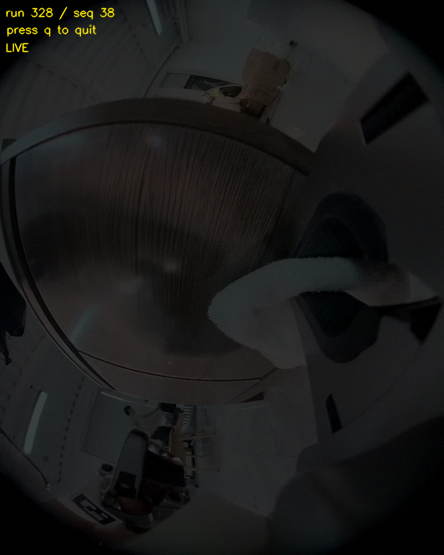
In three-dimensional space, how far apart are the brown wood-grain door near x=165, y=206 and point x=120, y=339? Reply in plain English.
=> Measured in 3D, the distance from the brown wood-grain door near x=165, y=206 to point x=120, y=339 is 9.3 inches.
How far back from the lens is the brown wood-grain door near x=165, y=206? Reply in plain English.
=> The camera depth at the brown wood-grain door near x=165, y=206 is 4.0 inches.
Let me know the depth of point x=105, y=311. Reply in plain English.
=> The distance between the lens and point x=105, y=311 is 6.1 inches.
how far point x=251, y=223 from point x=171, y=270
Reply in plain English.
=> The distance separating point x=251, y=223 and point x=171, y=270 is roughly 3.7 inches.
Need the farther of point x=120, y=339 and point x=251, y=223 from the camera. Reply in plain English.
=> For point x=120, y=339 versus point x=251, y=223, the deeper object is point x=120, y=339.
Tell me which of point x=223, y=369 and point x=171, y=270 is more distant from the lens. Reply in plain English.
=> In terms of distance to the camera, between point x=223, y=369 and point x=171, y=270 the larger belongs to point x=223, y=369.
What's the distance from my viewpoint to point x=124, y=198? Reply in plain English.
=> The estimated depth of point x=124, y=198 from the camera is 3.6 inches.
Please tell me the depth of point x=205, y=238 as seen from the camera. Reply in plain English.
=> The photo places point x=205, y=238 at a depth of 4.5 inches.
